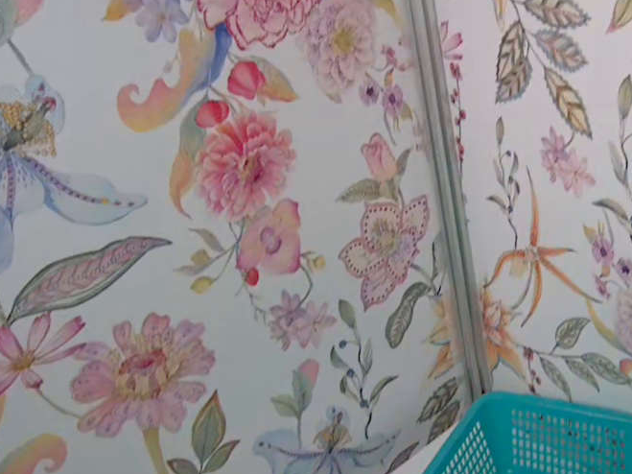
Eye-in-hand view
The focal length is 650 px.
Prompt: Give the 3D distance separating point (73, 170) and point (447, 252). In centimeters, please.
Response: About 53.3 centimetres

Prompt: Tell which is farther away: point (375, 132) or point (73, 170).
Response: Point (375, 132)

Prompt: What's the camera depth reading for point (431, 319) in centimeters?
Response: About 106.2 centimetres

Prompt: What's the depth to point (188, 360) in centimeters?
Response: About 89.0 centimetres

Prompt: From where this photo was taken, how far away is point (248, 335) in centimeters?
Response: About 92.0 centimetres

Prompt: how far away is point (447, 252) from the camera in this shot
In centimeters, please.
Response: About 104.7 centimetres

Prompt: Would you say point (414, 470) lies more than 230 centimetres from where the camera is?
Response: No

